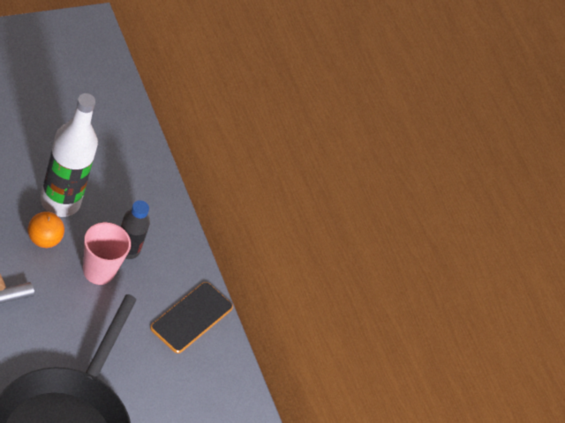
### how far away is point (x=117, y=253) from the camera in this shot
The distance between the camera and point (x=117, y=253) comes out to 3.43 m.

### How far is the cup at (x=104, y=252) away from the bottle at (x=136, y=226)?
The Euclidean distance from the cup at (x=104, y=252) to the bottle at (x=136, y=226) measures 0.09 m.

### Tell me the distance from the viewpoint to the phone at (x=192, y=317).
The phone at (x=192, y=317) lies at roughly 3.43 m from the camera.

